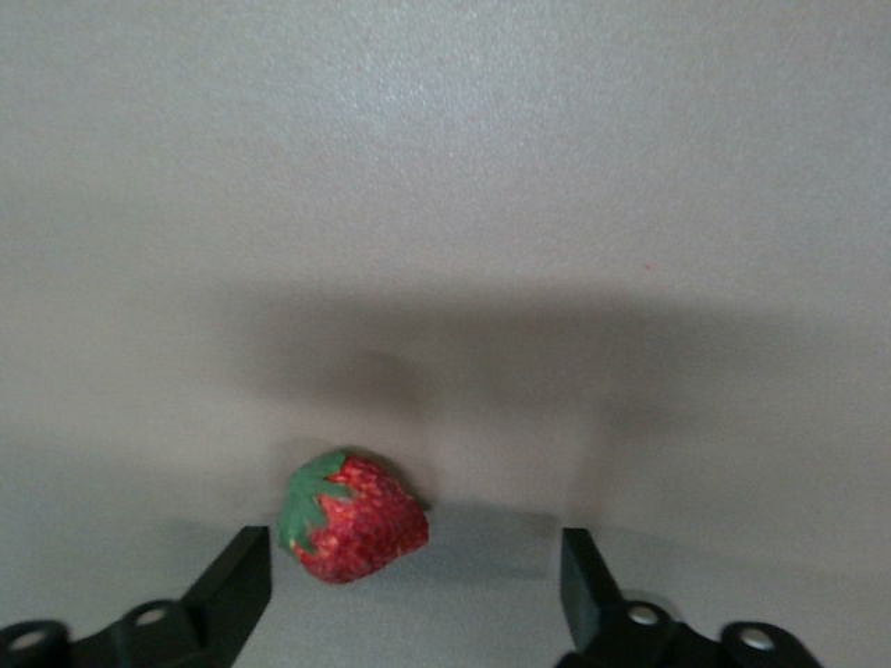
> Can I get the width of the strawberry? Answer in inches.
1.3 inches.
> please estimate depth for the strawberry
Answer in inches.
5.1 inches.
